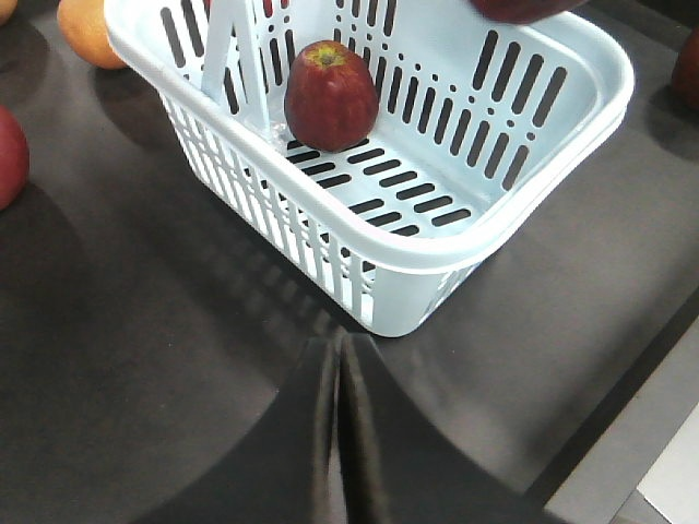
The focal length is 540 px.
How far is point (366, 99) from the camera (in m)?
0.405
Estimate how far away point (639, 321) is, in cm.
36.5
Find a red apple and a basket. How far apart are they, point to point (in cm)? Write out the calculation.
Red apple: at (331, 100), depth ≈ 39.7 cm
Basket: at (494, 108), depth ≈ 37.0 cm
Difference across the image ≈ 11.2 cm
Depth difference = 39.7 - 37.0 = 2.7 cm
Distance = sqrt(difference across the image^2 + depth difference^2) = sqrt(11.2^2 + 2.7^2) = 11.5 cm
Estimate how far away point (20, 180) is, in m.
0.398
